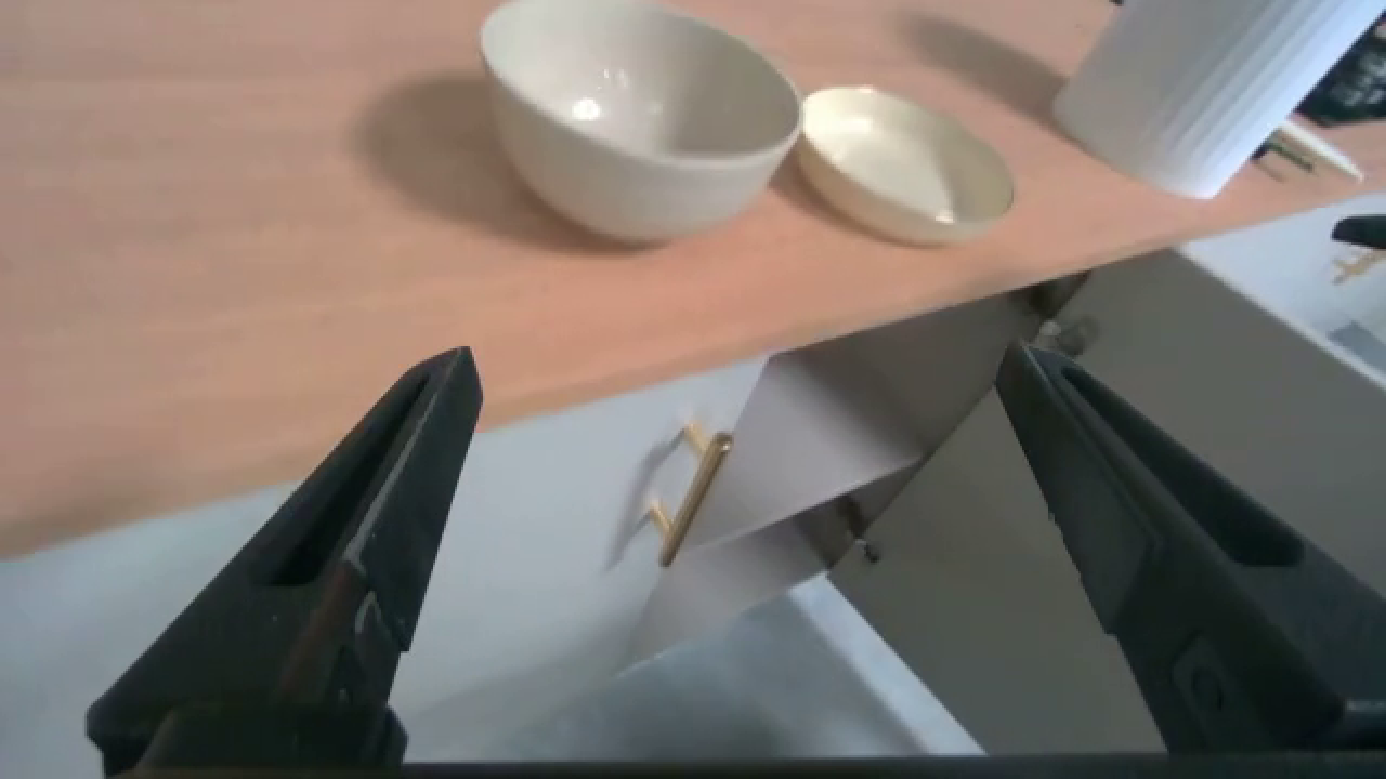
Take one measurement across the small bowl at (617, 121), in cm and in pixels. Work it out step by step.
Real size ≈ 13.5 cm
Opposite edges: (499, 121), (800, 121)
Size in the image = 800 − 499 = 301 px
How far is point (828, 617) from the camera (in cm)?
108.9
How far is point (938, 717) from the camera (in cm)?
105.3
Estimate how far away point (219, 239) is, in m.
0.267
